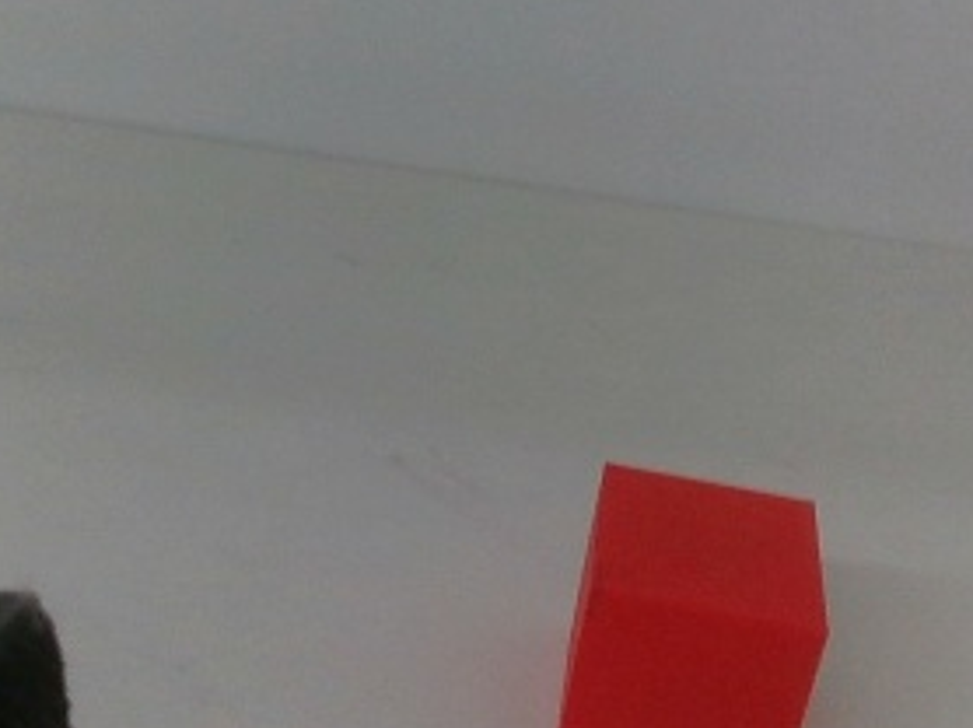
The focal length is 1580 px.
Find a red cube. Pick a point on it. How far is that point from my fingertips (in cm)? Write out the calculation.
Where the fingertips would meet: at (547, 710), depth ≈ 11.9 cm
Red cube: at (691, 631), depth ≈ 32.7 cm
Forward = object depth - fingertip depth = 32.7 - 11.9 = 20.8 cm
Right of the fingertips ≈ 4.3 cm
Down from the fingertips ≈ 4.0 cm
Total distance = √(forward² + right² + down²) = √(20.8² + 4.3² + 4.0²) = 21.6 cm
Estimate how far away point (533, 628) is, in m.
0.390
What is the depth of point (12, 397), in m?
0.453
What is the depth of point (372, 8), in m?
0.618
